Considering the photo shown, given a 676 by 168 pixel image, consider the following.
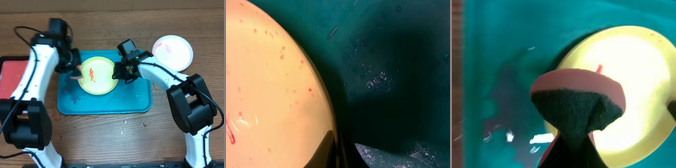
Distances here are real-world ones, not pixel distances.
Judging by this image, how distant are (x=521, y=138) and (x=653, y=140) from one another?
20.0 cm

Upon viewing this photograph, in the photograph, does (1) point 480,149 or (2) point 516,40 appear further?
(1) point 480,149

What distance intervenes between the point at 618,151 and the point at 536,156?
125 mm

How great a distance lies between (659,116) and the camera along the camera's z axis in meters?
0.225

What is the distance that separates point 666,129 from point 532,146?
20.3cm

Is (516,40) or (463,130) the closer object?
(516,40)

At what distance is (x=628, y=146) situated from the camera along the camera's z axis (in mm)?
234

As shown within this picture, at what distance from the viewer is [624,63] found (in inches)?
7.71

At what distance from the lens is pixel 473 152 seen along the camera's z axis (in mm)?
206

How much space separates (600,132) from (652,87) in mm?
98

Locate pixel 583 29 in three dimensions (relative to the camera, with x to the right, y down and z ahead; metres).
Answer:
(0.023, -0.065, 0.181)

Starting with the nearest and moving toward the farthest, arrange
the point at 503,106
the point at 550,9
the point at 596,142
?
the point at 550,9
the point at 503,106
the point at 596,142

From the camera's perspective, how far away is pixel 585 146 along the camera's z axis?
71mm

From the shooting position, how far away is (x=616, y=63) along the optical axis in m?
0.195

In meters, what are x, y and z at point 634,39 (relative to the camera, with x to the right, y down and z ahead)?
(0.088, -0.056, 0.188)

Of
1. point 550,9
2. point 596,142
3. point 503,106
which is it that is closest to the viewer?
point 550,9

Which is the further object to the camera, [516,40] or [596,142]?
[596,142]

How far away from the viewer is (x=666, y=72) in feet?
0.678

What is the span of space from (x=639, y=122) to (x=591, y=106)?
190 mm

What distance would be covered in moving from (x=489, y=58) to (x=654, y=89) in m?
0.219

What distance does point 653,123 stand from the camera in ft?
0.747

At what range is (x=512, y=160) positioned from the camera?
21.9 cm

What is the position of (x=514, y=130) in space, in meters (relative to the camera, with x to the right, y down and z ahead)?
(-0.065, 0.061, 0.206)
